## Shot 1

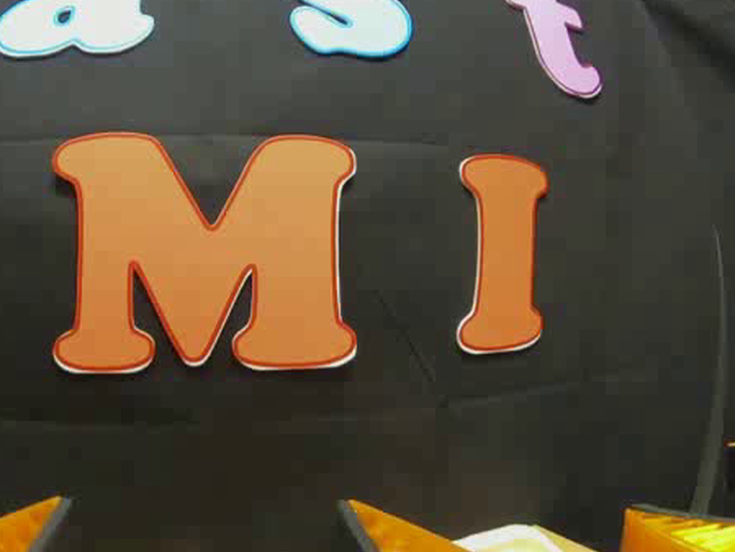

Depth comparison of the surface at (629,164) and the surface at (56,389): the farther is the surface at (629,164).
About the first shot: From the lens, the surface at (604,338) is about 81 cm away.
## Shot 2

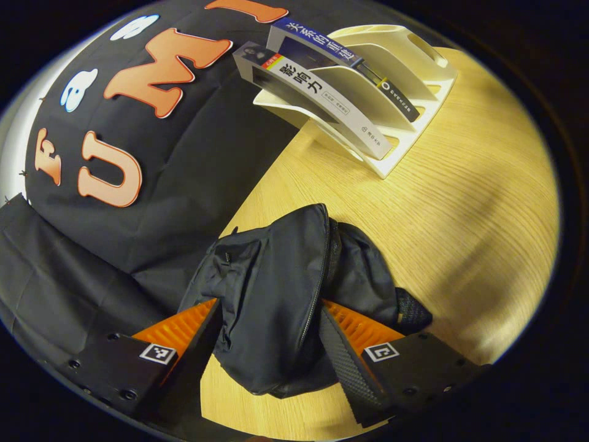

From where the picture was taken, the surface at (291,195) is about 42 cm away.
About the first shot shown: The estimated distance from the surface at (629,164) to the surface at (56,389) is 98 cm.
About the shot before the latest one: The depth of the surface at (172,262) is 58 cm.
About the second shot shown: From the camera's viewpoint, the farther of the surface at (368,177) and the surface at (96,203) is the surface at (96,203).
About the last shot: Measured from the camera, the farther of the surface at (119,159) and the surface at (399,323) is the surface at (119,159).
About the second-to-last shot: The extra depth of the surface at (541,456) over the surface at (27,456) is 24 cm.
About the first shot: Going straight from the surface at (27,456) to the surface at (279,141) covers 56 cm.
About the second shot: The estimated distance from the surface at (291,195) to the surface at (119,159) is 61 cm.
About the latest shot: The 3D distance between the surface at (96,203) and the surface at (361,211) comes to 92 cm.
